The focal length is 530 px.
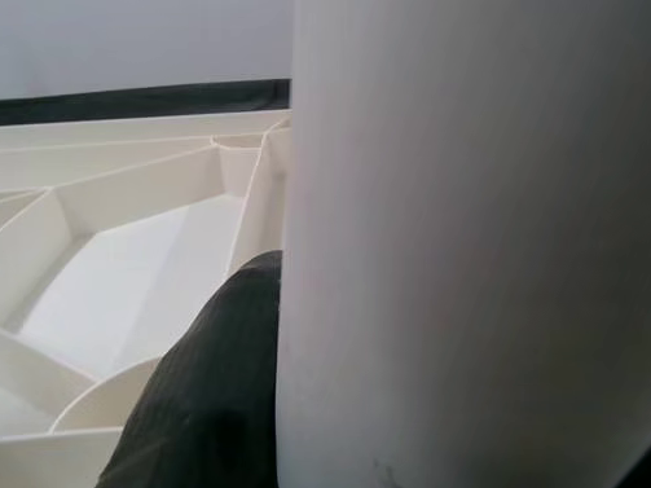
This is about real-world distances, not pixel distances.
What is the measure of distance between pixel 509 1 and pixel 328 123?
2.1 cm

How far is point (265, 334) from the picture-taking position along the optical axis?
6.3cm

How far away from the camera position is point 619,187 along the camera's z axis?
45 millimetres

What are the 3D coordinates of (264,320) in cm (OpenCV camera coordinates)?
(-0.8, 0.9, 6.5)

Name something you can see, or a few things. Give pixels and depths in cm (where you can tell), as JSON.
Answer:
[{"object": "ribbed underside", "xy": [109, 241]}, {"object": "leg", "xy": [523, 214], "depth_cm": 4.8}]

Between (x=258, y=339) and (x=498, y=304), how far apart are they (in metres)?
0.028

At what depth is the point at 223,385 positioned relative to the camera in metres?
0.058

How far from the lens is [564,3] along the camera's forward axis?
41 millimetres

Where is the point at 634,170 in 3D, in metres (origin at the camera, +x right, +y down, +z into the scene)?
(0.027, -0.007, 0.044)

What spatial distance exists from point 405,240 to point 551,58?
21 millimetres

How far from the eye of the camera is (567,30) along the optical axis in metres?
0.042

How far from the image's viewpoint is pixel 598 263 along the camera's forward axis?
0.158ft

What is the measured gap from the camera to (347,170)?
0.054 m

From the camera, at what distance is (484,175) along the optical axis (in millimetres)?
48

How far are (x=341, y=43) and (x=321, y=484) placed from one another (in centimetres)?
4.7
